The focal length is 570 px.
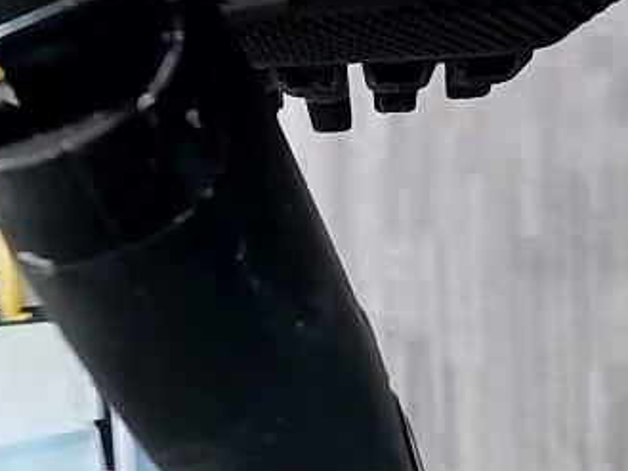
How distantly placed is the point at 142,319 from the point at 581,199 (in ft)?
2.44

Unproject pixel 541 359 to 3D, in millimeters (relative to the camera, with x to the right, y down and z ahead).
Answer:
(308, 168, 765)

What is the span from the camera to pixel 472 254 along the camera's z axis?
871mm

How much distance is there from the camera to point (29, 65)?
55 mm

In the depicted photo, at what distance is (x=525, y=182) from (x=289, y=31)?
0.77 metres

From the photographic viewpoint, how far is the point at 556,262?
29.26 inches

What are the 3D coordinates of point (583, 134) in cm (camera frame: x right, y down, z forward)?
(33.3, -12.5, 71.0)

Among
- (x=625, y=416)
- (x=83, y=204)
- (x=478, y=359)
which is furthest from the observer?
(x=478, y=359)

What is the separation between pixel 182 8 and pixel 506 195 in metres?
0.81

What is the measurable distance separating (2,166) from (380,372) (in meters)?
0.05

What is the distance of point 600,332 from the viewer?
68.7 cm

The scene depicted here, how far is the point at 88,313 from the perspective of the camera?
0.06 metres

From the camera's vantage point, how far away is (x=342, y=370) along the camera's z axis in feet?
0.22

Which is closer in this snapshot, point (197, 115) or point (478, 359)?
point (197, 115)

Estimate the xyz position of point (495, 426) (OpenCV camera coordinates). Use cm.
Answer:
(26.9, 28.3, 83.3)

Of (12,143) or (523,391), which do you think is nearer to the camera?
(12,143)

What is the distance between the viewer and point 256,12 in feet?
0.21

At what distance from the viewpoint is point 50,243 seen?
57mm

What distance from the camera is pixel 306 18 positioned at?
0.07 m

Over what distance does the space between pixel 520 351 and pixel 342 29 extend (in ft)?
2.63

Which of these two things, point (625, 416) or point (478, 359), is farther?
point (478, 359)

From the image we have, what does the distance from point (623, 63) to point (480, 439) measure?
55.5 cm

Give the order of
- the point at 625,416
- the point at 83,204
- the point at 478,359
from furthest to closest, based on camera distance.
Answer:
1. the point at 478,359
2. the point at 625,416
3. the point at 83,204
